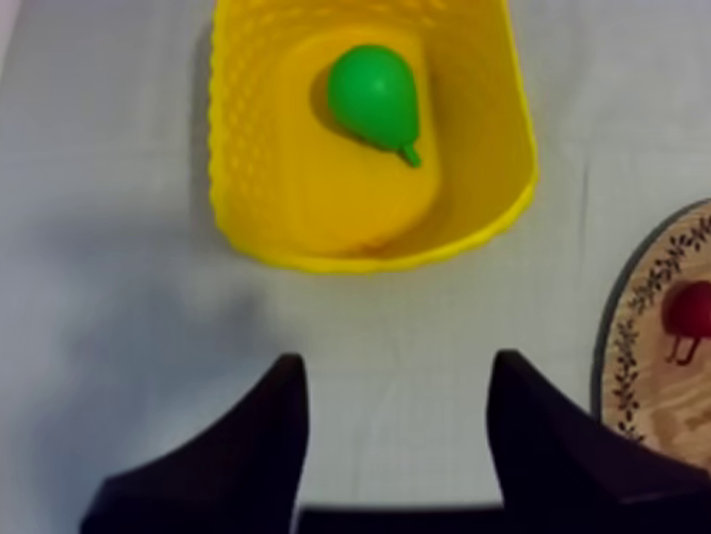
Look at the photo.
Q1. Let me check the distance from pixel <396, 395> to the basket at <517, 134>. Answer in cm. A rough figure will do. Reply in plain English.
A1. Roughly 21 centimeters in a straight line.

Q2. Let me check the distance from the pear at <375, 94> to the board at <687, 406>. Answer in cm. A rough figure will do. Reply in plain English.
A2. Roughly 36 centimeters in a straight line.

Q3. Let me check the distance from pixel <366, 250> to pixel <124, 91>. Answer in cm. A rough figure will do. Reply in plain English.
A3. Roughly 27 centimeters in a straight line.

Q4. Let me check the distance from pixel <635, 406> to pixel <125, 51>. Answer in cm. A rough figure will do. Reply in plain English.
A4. Roughly 54 centimeters in a straight line.

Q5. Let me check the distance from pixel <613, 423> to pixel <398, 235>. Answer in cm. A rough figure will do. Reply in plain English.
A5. Roughly 23 centimeters in a straight line.

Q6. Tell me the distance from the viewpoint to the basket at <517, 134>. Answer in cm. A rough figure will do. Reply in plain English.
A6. 32 centimeters.

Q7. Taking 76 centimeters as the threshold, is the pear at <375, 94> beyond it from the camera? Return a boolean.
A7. False

